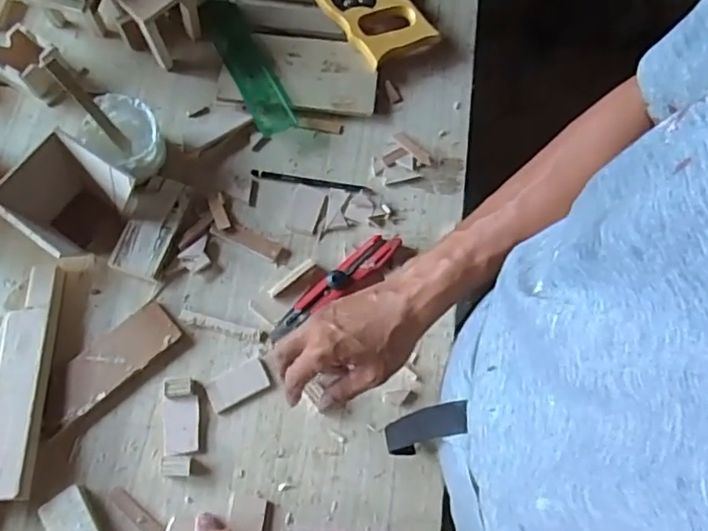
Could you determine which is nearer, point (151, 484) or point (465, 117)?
point (151, 484)

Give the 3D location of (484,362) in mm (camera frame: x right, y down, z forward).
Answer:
(82, 61, 379)

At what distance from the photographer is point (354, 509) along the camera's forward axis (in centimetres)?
56.0

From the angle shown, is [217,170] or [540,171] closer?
[540,171]

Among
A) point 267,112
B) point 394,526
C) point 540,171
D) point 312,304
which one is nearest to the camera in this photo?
point 540,171

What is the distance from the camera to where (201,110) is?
717 millimetres

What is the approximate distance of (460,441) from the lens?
1.354 feet

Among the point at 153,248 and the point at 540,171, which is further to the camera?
the point at 153,248

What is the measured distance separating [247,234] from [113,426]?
0.244 meters

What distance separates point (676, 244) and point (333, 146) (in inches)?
19.92

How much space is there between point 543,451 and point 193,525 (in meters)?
0.379

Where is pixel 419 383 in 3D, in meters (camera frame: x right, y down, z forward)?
(0.065, 0.120, 0.604)

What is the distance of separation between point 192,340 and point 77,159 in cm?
24.1

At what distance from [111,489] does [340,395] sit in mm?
254

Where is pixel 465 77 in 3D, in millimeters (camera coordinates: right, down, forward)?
(140, -240, 747)

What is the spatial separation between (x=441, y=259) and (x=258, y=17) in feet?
1.555

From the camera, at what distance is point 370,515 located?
55.8cm

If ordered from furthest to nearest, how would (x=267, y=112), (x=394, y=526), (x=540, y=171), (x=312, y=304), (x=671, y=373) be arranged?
(x=267, y=112) → (x=312, y=304) → (x=394, y=526) → (x=540, y=171) → (x=671, y=373)

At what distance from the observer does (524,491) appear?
29.2 cm

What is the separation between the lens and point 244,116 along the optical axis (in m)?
0.704

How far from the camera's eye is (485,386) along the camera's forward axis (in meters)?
0.365

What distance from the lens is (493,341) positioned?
0.381 meters

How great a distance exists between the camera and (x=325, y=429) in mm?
585
